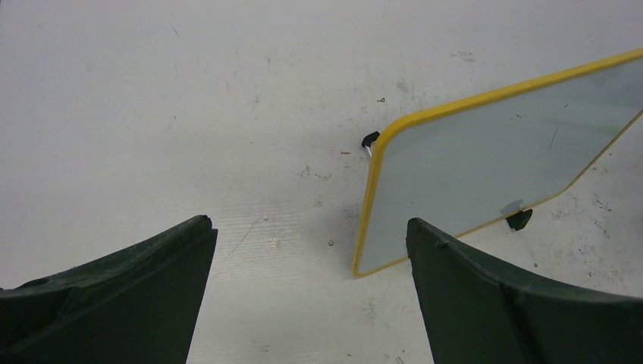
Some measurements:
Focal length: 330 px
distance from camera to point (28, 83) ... 36cm
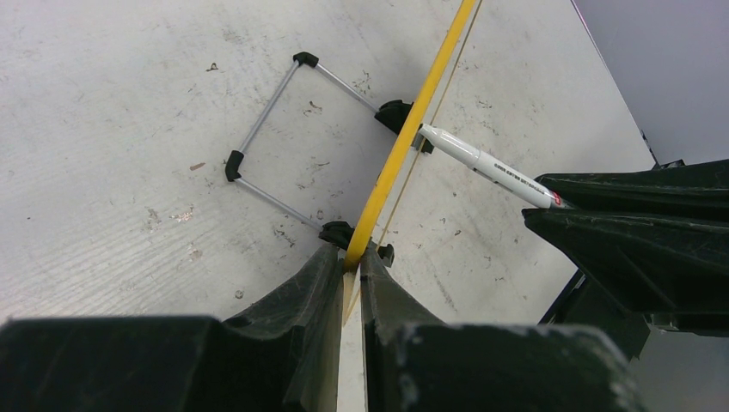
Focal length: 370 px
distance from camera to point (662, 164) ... 75cm
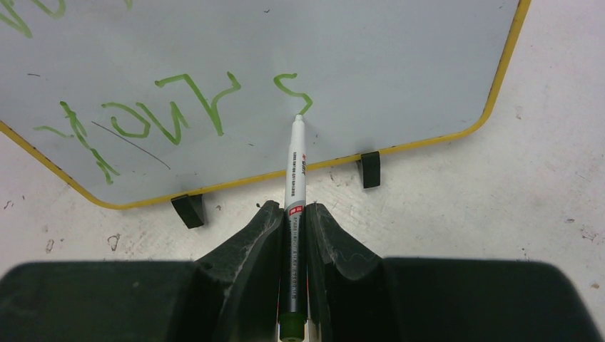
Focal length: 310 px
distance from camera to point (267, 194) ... 25cm
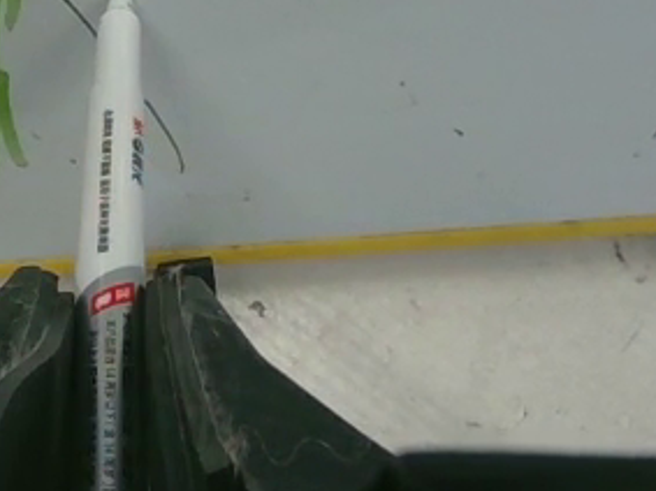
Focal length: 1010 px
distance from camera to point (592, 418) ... 27cm
